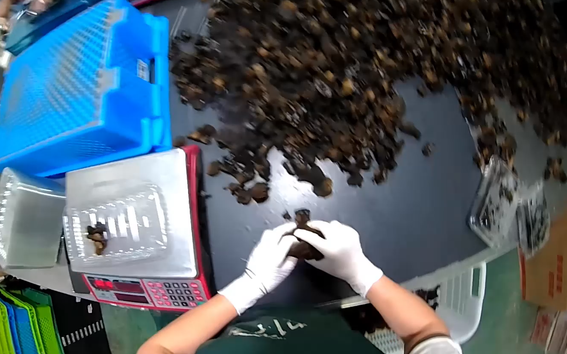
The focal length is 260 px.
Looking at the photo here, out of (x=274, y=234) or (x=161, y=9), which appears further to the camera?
(x=161, y=9)

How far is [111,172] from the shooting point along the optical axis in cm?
41.0

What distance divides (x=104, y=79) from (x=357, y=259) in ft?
1.816

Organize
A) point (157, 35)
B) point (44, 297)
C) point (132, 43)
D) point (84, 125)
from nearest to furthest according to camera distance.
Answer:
point (84, 125), point (132, 43), point (157, 35), point (44, 297)

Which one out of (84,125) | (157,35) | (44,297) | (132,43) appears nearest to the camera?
(84,125)

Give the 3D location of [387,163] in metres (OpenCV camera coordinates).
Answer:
(0.204, -0.022, 0.483)

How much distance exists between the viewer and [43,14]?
452 mm

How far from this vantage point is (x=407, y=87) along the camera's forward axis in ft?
1.655

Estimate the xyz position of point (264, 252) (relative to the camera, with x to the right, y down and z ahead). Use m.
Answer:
(-0.029, 0.128, 0.433)

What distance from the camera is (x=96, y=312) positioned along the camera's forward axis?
3.604 ft

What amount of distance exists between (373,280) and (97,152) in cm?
60.7

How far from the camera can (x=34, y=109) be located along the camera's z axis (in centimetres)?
37.9

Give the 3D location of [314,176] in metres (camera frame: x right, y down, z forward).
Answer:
(0.057, -0.001, 0.488)

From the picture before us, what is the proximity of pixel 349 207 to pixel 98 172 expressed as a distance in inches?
19.15

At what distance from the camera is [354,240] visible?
1.395 feet

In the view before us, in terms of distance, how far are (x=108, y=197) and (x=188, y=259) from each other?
0.196 m

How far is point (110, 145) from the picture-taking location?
46.3 cm

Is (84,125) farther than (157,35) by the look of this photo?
No

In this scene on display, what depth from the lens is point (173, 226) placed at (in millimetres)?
395

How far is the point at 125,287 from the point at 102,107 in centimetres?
35.4

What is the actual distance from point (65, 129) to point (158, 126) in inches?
8.06

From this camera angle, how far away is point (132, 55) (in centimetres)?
47.3

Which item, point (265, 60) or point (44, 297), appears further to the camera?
point (44, 297)
